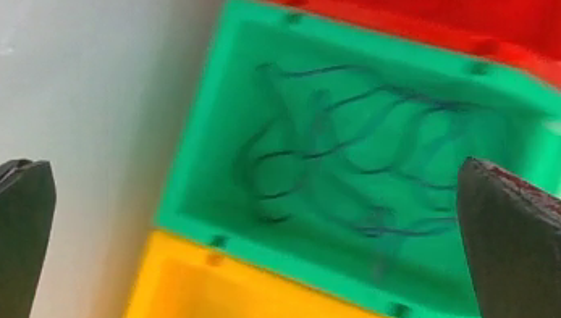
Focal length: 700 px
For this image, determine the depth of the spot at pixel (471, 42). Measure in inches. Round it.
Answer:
12 inches
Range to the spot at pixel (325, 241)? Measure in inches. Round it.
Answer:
15 inches
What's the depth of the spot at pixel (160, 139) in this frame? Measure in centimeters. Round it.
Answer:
40 centimeters
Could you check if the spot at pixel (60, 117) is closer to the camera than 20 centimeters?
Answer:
no
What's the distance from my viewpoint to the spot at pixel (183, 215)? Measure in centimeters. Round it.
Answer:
34 centimeters
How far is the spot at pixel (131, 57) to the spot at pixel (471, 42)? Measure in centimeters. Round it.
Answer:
16 centimeters
